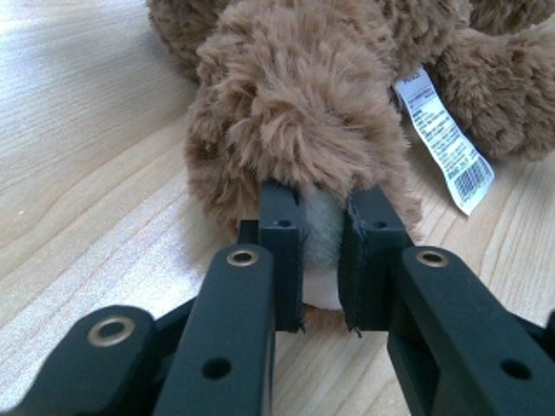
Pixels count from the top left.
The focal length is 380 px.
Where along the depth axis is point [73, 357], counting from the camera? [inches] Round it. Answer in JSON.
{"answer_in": 2}

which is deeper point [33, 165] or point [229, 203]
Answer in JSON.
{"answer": "point [33, 165]"}

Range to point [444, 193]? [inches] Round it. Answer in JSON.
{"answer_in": 7}

